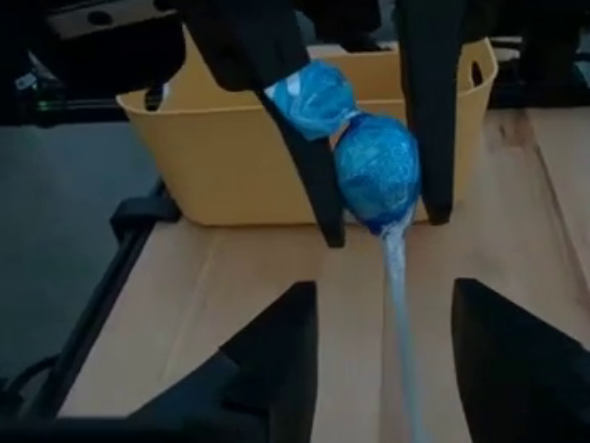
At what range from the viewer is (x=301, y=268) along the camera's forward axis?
0.41 meters

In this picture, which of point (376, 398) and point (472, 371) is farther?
point (376, 398)

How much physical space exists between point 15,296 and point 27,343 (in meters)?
0.21

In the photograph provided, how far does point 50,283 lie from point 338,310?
1.50 metres

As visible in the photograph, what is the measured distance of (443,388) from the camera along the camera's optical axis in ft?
1.04

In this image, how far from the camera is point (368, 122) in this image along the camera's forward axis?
4.71 inches

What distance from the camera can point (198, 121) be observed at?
372 millimetres

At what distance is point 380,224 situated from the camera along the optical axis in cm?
11.8

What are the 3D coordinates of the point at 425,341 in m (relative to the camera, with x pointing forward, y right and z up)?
(0.344, 0.083, -0.076)

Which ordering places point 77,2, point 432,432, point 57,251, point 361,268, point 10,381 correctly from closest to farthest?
point 77,2
point 432,432
point 10,381
point 361,268
point 57,251

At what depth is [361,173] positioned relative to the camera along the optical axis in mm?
114

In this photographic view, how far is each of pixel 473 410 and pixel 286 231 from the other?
0.36 metres

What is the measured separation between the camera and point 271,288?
1.304ft

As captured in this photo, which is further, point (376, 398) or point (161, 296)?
point (161, 296)

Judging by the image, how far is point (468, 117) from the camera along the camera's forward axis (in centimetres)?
35.8

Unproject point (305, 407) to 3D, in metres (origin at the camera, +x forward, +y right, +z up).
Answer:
(0.088, 0.002, -0.030)

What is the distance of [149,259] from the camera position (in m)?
0.44

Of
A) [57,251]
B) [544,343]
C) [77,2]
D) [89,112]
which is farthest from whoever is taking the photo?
[57,251]

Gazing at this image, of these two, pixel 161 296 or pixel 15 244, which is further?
pixel 15 244

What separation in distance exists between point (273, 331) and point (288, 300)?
0.01 metres

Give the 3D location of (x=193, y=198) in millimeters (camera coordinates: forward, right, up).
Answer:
(430, -79, 18)

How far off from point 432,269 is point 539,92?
263mm

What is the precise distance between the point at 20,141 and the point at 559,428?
2.66 meters
